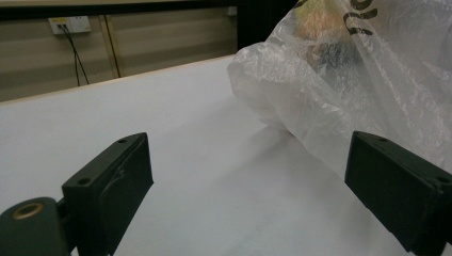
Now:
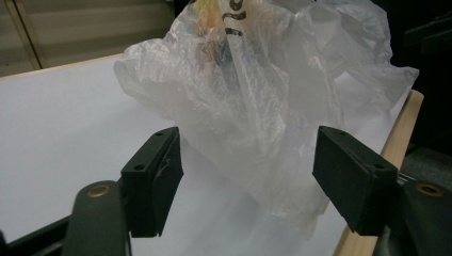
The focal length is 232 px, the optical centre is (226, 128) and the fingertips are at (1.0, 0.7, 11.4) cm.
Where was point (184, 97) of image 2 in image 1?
[308, 98]
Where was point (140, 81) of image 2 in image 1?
[258, 81]
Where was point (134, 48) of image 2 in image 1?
[247, 50]
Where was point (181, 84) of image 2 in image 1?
[305, 85]
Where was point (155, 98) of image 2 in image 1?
[268, 99]
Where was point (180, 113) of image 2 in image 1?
[299, 115]
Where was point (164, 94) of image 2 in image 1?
[283, 95]
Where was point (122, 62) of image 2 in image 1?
[239, 63]
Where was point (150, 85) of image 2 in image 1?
[268, 86]
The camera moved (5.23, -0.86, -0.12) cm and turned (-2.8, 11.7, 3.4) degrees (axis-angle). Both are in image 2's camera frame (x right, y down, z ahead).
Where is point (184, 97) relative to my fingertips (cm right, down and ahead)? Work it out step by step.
In image 1: (308, 98)
Lens distortion: small
With the camera's turn undone = (308, 98) rotated by (2.8, -11.7, -3.4) degrees = (256, 85)
Disparity in x = 256 − 184 = 72 px
Pixels from centre = 256 − 226 = 30 px
Depth = (focal length × move right − pixels from centre × move ahead) ÷ disparity = (232 × 5.23 − 30 × (-0.12)) ÷ 72 = (1213.36 − (-3.6)) ÷ 72 = 1216.96 ÷ 72 = 16.9 cm
Right of the camera = (x − centre x) × depth ÷ focal length = (184 − 226) × 16.9 ÷ 232 = -3.1 cm
Down from the camera = (y − centre y) × depth ÷ focal length = (97 − 128) × 16.9 ÷ 232 = -2.3 cm
From the fingertips = (right, down, depth) − fingertips = (-3.1, -2.3, 16.9) − (1.0, 0.7, 11.4) = (-4.1, -3.0, 5.5) cm
Between the fingers? no
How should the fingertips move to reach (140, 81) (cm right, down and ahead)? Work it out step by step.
In image 1: (258, 81)
Lens distortion: small
With the camera's turn undone = (258, 81) rotated by (2.8, -11.7, -3.4) degrees = (207, 69)
Disparity in x = 207 − 140 = 67 px
Pixels from centre = 207 − 226 = -19 px
Depth = (focal length × move right − pixels from centre × move ahead) ÷ disparity = (232 × 5.23 − (-19) × (-0.12)) ÷ 67 = (1213.36 − 2.28) ÷ 67 = 1211.08 ÷ 67 = 18.1 cm
Right of the camera = (x − centre x) × depth ÷ focal length = (140 − 226) × 18.1 ÷ 232 = -6.7 cm
Down from the camera = (y − centre y) × depth ÷ focal length = (81 − 128) × 18.1 ÷ 232 = -3.7 cm
From the fingertips = (right, down, depth) − fingertips = (-6.7, -3.7, 18.1) − (1.0, 0.7, 11.4) = (-7.7, -4.4, 6.7) cm
Between the fingers? no
